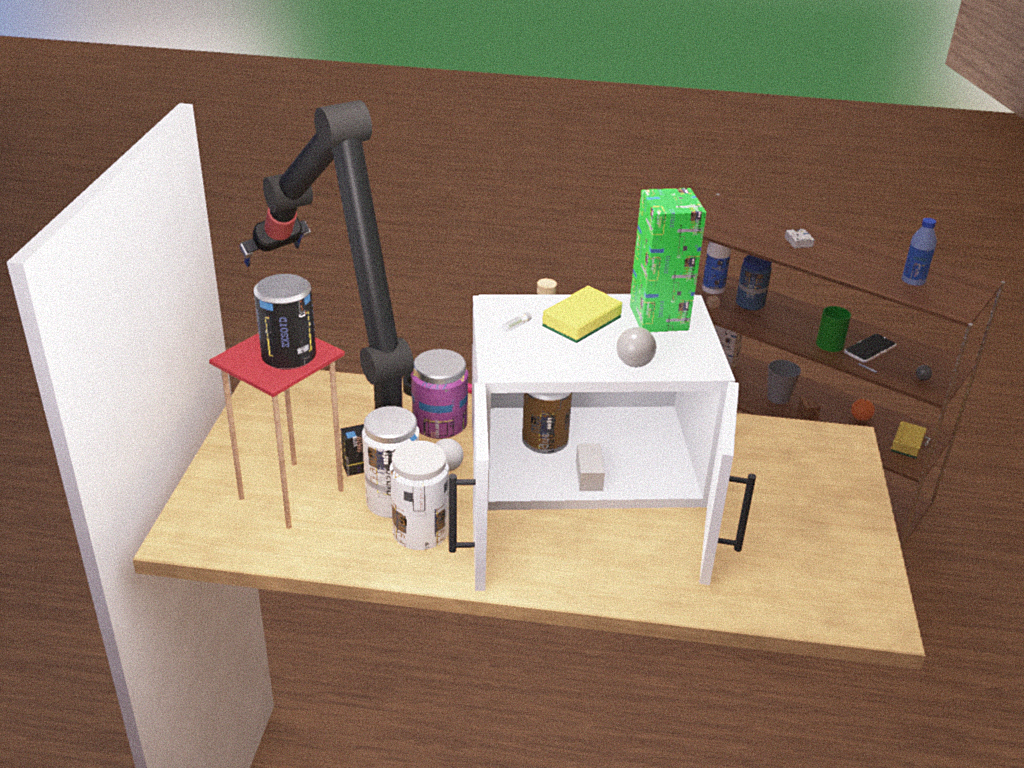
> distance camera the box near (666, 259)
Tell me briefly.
Its depth is about 156 cm.
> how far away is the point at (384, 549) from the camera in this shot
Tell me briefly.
The depth is 156 cm.
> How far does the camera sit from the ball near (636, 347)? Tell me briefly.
About 151 cm.
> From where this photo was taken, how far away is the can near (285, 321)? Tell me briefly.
The can near (285, 321) sits about 144 cm away.
